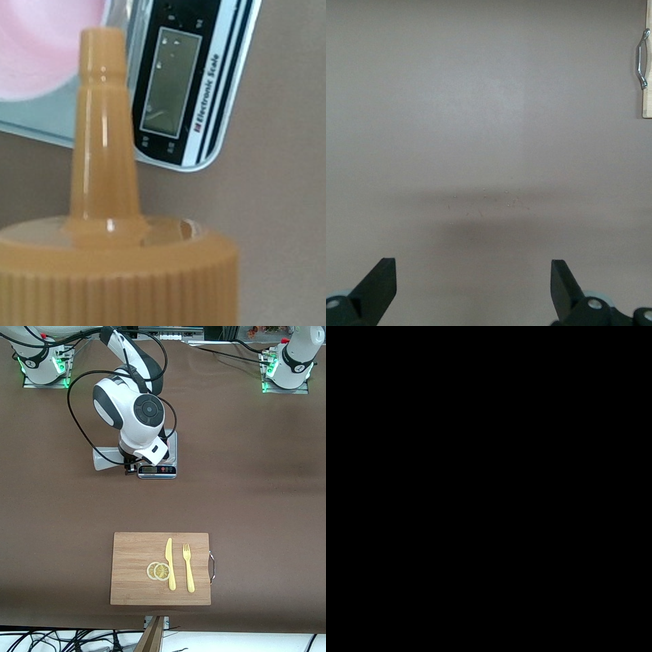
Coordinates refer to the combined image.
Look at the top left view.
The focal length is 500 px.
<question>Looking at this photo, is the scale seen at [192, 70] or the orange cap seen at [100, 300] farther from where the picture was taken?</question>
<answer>the scale</answer>
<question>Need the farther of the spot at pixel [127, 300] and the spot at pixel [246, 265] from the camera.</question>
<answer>the spot at pixel [246, 265]</answer>
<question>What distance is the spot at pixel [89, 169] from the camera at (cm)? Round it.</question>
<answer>30 centimetres</answer>
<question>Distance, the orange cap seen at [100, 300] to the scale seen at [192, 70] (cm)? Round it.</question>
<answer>19 centimetres</answer>
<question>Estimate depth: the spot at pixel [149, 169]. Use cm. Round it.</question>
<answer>30 centimetres</answer>
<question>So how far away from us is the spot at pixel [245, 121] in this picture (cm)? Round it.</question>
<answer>29 centimetres</answer>
